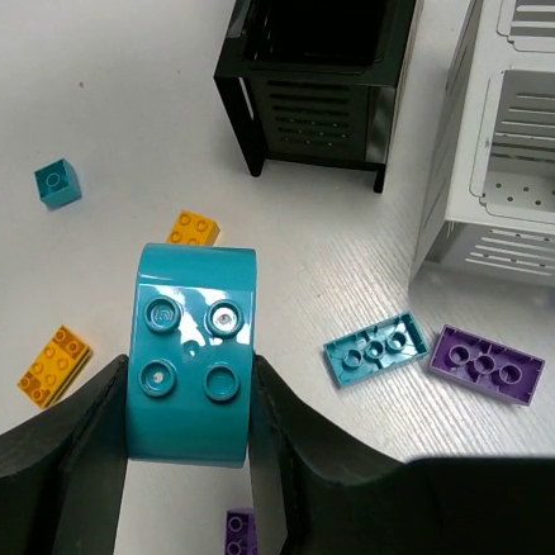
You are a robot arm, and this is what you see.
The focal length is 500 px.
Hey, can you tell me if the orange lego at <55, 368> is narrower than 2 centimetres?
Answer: no
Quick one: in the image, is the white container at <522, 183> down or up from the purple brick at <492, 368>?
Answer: up
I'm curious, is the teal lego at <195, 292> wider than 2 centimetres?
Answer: yes
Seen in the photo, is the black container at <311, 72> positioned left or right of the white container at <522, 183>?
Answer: left
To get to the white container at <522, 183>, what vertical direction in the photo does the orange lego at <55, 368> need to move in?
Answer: up
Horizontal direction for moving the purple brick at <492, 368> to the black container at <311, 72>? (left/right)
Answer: left
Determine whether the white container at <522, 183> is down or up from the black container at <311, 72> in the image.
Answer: down
